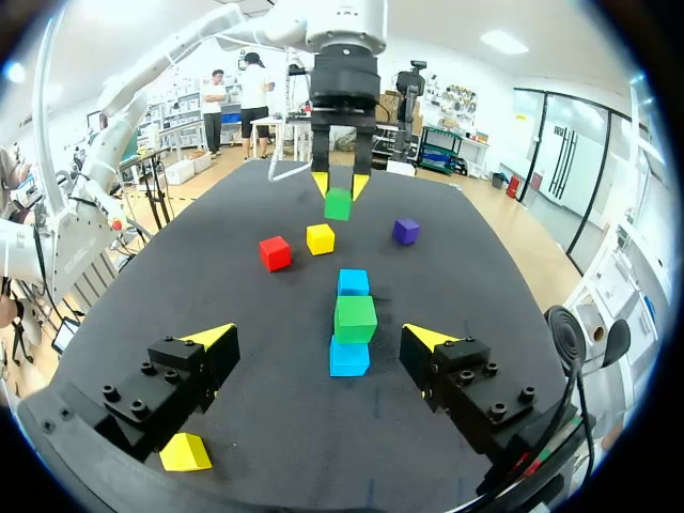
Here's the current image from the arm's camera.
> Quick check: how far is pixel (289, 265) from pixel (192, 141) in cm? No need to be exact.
About 503cm.
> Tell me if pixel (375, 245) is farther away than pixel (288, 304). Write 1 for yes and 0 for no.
1
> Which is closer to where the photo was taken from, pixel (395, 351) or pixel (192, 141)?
Pixel (395, 351).
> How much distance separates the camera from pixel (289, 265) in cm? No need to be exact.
About 30cm.
